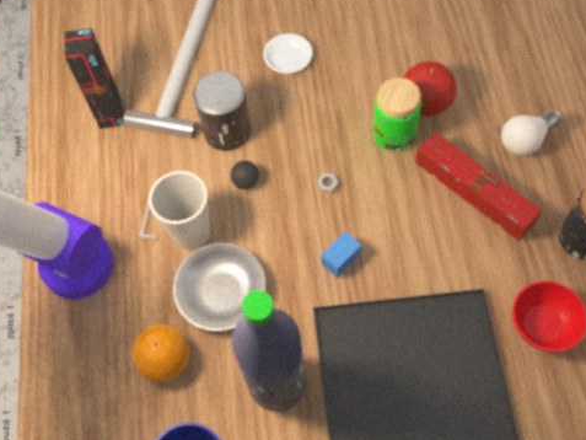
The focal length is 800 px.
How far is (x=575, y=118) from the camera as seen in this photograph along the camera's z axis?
47.03 inches

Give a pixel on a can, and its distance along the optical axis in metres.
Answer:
[222,111], 1.101 metres

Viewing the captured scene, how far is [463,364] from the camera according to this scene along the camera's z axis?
1.042 m

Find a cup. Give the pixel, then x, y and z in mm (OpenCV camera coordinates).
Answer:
[179,205], at (-160, -20, 1120)

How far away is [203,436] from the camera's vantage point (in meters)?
0.945

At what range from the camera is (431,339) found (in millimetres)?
1057

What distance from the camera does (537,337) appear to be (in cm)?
105.2

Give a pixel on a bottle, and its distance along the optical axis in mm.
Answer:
(269,353), 839 mm

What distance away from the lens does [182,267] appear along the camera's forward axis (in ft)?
3.584

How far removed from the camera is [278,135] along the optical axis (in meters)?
1.206

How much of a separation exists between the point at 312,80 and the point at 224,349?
44.8 centimetres

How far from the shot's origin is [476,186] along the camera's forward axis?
1106mm

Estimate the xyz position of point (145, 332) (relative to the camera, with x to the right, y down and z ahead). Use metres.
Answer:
(-0.189, 0.144, 1.020)

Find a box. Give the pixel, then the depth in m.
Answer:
[93, 78], 1.109 m

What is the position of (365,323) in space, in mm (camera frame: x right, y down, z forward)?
(96, 138, 1071)
